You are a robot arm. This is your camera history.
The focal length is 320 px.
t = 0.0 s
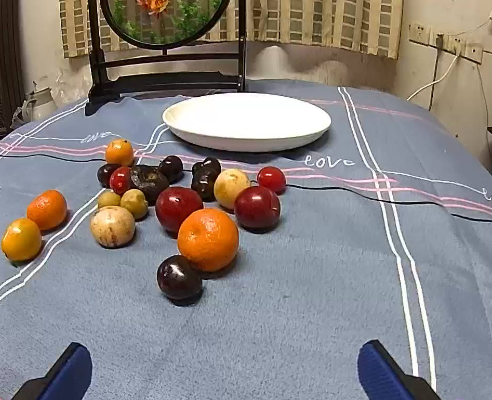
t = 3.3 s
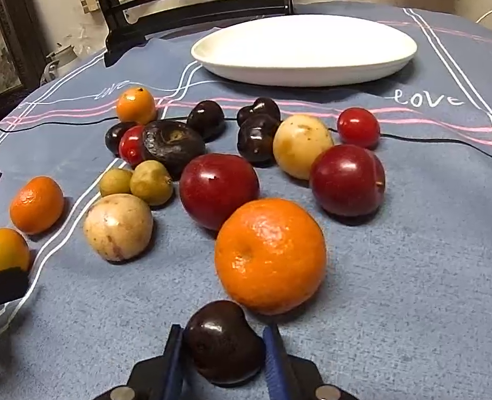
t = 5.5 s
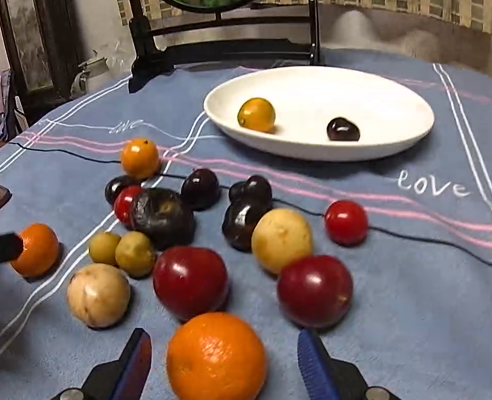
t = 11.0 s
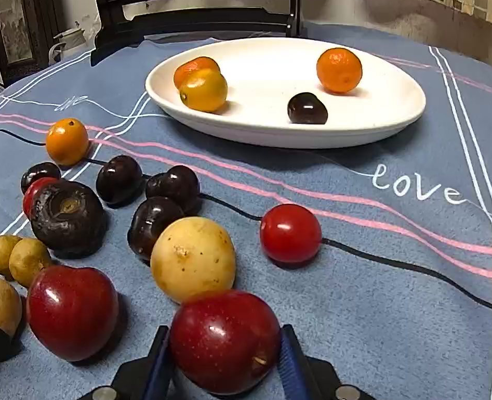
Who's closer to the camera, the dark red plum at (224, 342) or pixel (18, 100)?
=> dark red plum at (224, 342)
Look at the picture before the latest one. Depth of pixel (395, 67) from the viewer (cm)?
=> 49.9
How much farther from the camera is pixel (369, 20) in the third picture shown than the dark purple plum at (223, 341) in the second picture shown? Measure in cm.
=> 83.4
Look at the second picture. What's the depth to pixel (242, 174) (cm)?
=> 15.7
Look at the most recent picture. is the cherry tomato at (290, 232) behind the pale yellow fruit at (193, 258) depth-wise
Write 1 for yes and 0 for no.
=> 1
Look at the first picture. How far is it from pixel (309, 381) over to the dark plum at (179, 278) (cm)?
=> 10.5
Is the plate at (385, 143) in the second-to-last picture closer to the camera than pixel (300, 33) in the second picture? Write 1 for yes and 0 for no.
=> 1
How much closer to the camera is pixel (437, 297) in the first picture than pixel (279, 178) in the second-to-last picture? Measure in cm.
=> 6.3
